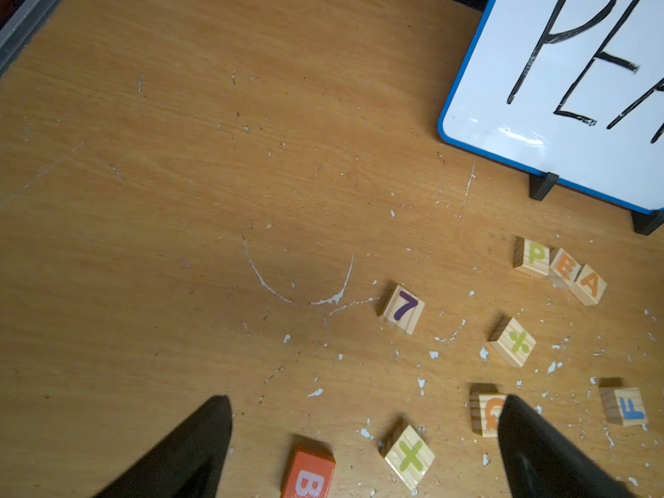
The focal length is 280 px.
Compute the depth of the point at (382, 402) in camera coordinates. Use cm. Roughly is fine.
About 22 centimeters from the camera.
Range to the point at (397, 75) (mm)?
Roughly 340 millimeters.
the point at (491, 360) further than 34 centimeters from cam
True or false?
False.
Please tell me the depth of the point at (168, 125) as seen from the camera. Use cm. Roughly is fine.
Looks like 27 centimeters.
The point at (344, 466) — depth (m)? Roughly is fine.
Depth: 0.21 meters.
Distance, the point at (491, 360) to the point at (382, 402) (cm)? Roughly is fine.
Estimated: 11 centimeters.
